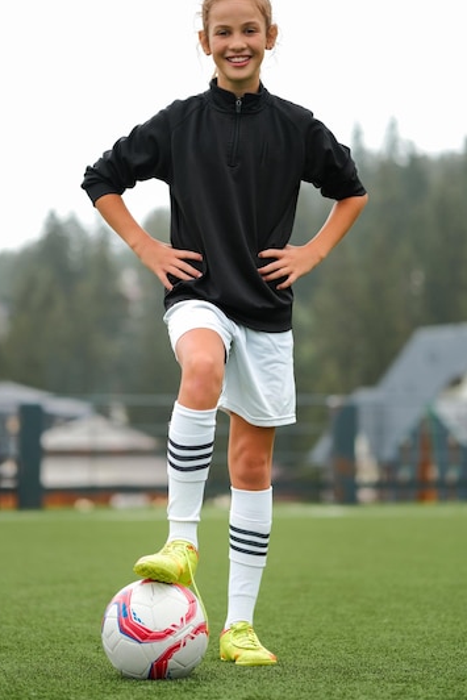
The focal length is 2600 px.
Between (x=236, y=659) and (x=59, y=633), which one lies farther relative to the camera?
(x=59, y=633)

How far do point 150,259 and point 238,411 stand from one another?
460mm

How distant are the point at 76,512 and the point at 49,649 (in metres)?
21.6

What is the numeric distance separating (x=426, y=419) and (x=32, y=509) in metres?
35.2

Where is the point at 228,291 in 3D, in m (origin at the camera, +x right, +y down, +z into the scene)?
(-0.01, -0.15, 6.53)

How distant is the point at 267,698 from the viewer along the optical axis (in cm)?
518

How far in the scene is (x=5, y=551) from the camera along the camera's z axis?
16.1 metres

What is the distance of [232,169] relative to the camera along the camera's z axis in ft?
22.0

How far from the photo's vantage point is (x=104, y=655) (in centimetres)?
666

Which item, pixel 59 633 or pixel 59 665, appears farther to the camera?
pixel 59 633

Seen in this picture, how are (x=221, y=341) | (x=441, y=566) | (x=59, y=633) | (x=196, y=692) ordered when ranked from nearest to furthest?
(x=196, y=692) → (x=221, y=341) → (x=59, y=633) → (x=441, y=566)

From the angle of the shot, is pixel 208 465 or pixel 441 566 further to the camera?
pixel 441 566

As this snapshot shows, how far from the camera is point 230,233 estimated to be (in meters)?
6.63

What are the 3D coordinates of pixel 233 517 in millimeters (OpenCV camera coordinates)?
(0, 448, 6950)

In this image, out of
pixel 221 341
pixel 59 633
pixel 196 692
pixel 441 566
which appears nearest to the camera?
pixel 196 692

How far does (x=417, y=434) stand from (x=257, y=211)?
131 feet

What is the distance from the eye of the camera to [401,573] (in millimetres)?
12642

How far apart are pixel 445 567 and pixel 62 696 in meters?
8.15

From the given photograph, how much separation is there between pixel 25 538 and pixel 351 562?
5264 millimetres

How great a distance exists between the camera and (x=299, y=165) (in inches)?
271

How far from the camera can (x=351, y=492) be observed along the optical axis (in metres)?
32.8

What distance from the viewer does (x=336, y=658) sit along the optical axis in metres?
6.50

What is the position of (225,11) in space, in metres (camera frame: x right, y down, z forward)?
(-0.02, -0.87, 6.70)
